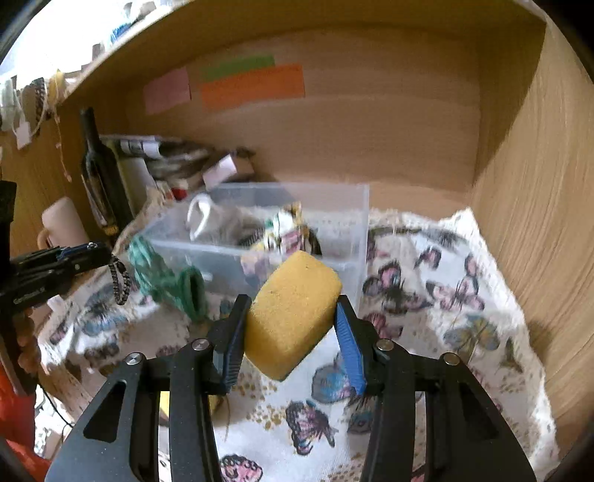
1. please estimate depth for the surface at (170,284)
[mm]
200mm
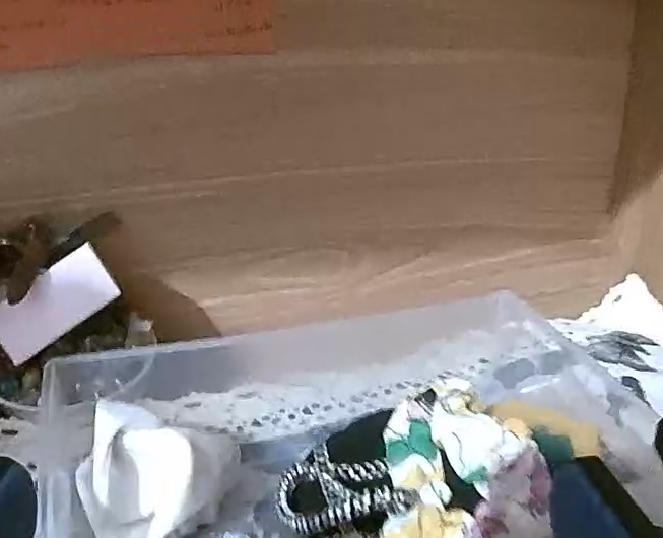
2. please estimate depth for the surface at (369,233)
[mm]
455mm
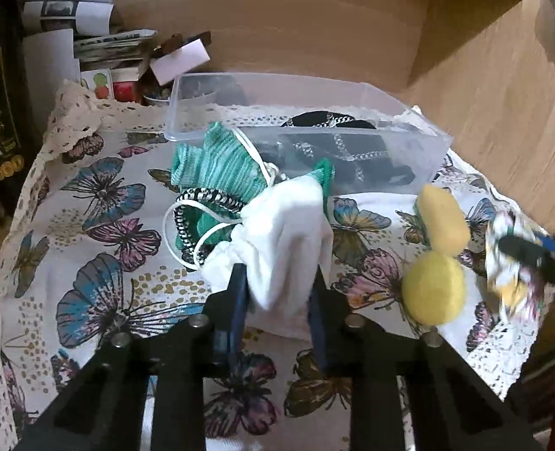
3. please estimate depth for the surface at (298,38)
[mm]
345mm
